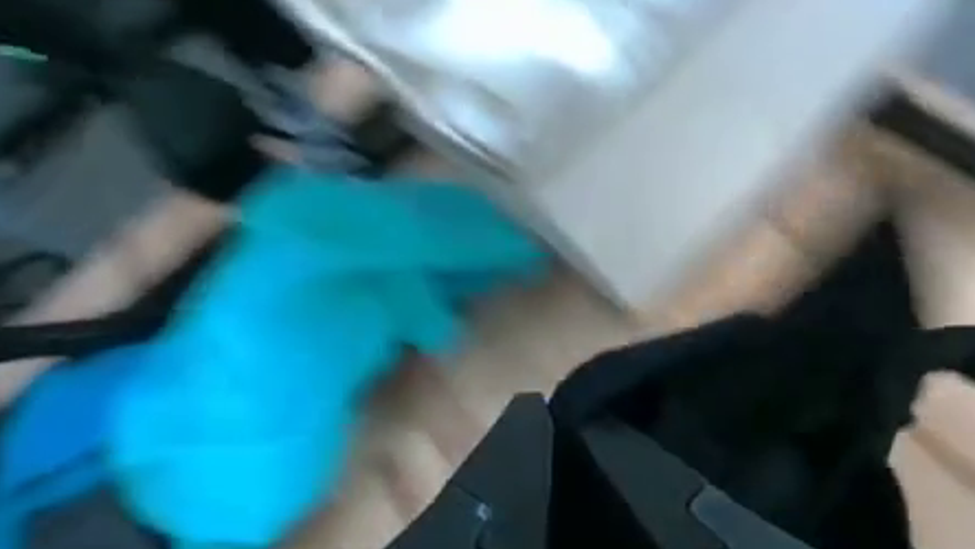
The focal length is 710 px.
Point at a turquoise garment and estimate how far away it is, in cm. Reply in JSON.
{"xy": [352, 269], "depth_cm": 47.6}
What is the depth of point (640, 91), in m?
0.311
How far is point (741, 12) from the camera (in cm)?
31.8
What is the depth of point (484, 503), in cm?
7.0
